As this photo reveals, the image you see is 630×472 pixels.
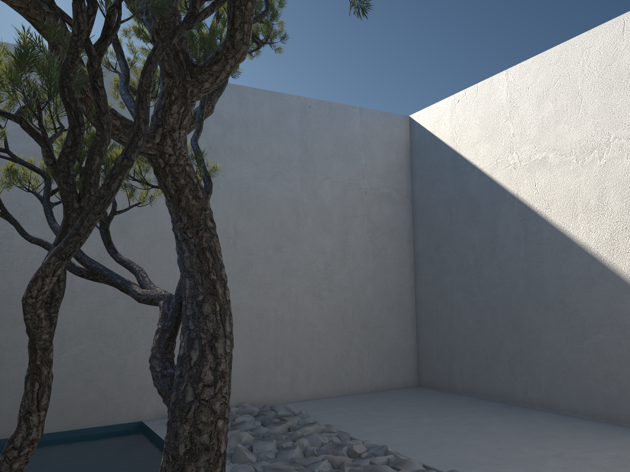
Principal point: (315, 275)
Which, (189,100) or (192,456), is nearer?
(192,456)

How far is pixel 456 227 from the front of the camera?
16.4ft

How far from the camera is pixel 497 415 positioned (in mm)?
4045

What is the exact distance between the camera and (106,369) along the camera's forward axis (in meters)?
4.04

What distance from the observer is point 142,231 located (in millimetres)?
4218

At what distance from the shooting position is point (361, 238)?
17.1ft

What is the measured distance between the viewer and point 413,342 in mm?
5468

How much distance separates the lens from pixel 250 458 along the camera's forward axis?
303 centimetres

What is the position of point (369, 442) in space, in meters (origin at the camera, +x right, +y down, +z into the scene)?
(0.33, 1.00, 3.26)

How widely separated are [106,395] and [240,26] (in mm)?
3436

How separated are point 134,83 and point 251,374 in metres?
2.99

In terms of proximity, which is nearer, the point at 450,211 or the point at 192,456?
the point at 192,456

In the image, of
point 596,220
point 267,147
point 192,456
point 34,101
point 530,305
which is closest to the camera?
point 34,101

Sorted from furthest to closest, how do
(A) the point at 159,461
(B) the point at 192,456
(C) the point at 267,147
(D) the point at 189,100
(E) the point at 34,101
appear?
(C) the point at 267,147, (A) the point at 159,461, (D) the point at 189,100, (B) the point at 192,456, (E) the point at 34,101

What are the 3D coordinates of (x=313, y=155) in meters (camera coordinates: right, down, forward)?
(-0.01, -1.11, 5.01)

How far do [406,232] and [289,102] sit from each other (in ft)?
5.62

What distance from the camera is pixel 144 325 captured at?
4.19 meters

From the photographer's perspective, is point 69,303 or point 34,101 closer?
point 34,101

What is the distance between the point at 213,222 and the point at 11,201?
295 centimetres

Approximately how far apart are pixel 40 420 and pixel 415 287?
15.2 feet

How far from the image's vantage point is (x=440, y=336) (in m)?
5.18

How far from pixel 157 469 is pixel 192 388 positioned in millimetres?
2040

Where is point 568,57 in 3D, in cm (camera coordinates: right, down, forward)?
(186, -161, 400)
